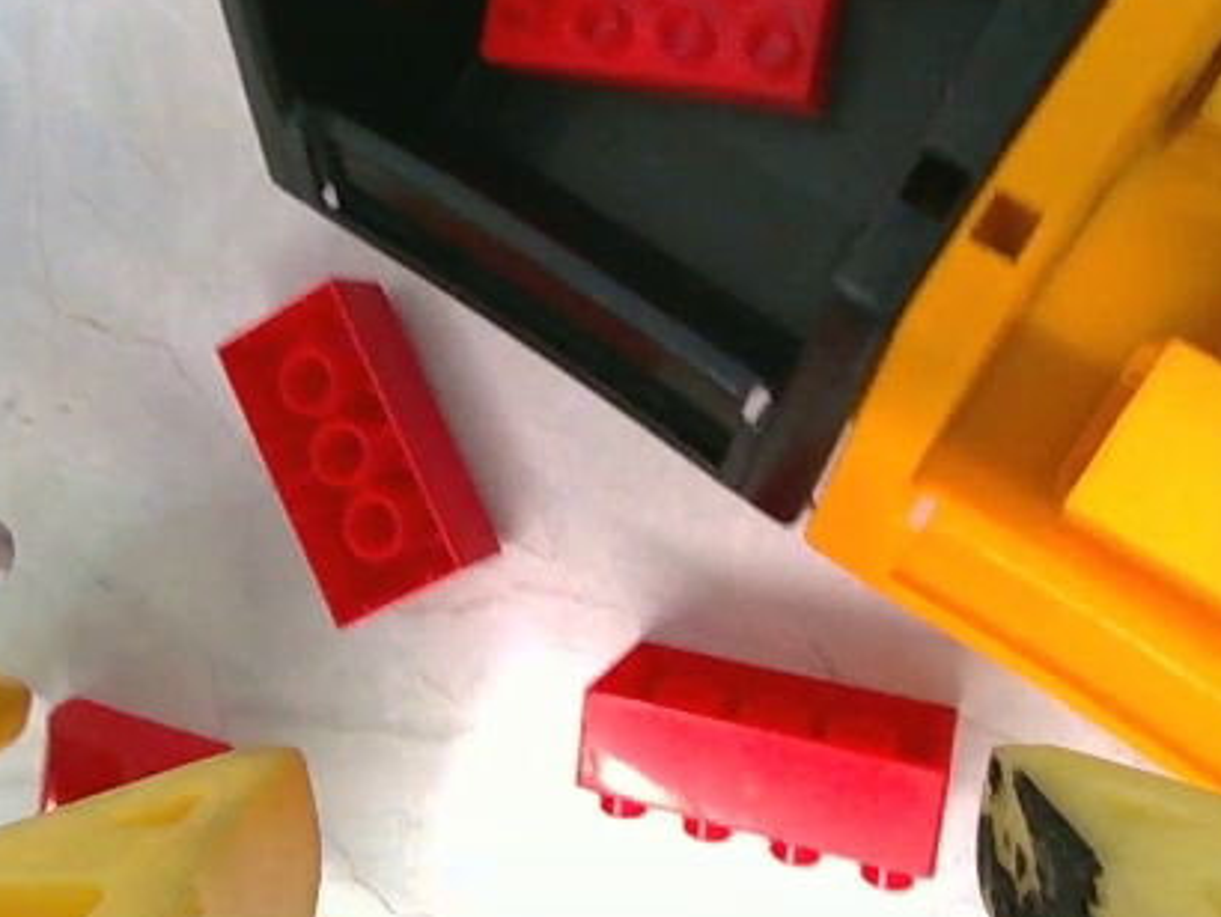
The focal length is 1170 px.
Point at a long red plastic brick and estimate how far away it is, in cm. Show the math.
Position in the image: (814, 766)
Endpoints: (585, 726), (943, 803)
Apparent size = sqrt((943 - 585)^2 + (803 - 726)^2) = 366 px
Actual size ≈ 6.2 cm
Distance from the camera = focal length * actual size / apparent size = 1170 * 6.2 / 366 = 19.8 cm
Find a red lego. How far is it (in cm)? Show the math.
Position in the image: (364, 462)
Endpoints: (292, 306), (420, 587)
Apparent size = sqrt((420 - 292)^2 + (587 - 306)^2) = 309 px
Actual size ≈ 6.2 cm
Distance from the camera = focal length * actual size / apparent size = 1170 * 6.2 / 309 = 23.5 cm
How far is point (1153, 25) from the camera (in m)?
0.132
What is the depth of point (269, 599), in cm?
26.5
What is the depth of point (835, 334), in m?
0.151
